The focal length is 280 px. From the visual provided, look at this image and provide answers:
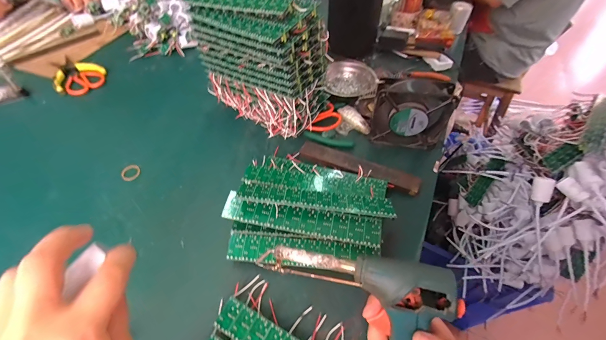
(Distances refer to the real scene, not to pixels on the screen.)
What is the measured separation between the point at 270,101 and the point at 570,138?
528mm

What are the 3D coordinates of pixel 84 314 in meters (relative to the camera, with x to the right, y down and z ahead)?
(-0.131, 0.087, 0.166)

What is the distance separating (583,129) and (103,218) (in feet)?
2.629

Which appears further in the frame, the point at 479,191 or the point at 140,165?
the point at 479,191

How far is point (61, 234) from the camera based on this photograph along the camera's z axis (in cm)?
18.5

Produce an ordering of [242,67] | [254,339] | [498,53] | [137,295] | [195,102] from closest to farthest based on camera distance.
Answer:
[254,339] < [137,295] < [242,67] < [195,102] < [498,53]

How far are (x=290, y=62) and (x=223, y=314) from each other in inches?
13.60

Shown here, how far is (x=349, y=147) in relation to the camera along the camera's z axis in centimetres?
52.0

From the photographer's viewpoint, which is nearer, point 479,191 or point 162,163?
point 162,163

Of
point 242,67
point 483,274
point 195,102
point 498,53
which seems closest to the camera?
point 242,67

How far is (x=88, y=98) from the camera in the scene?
0.611 meters

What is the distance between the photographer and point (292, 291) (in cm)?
36.0

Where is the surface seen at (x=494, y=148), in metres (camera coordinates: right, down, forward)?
(0.492, -0.056, 0.709)

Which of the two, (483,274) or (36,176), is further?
(483,274)

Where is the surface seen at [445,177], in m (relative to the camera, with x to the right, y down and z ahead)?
(0.397, 0.021, 0.772)

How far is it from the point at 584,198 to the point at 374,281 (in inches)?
19.01

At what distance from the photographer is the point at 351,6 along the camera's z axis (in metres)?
0.642

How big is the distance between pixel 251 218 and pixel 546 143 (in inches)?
23.03

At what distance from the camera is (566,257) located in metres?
0.578

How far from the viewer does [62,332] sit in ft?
0.521

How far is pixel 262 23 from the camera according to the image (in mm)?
401

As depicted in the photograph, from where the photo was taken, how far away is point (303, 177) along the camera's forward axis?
1.389ft

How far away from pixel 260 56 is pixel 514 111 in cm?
221.5
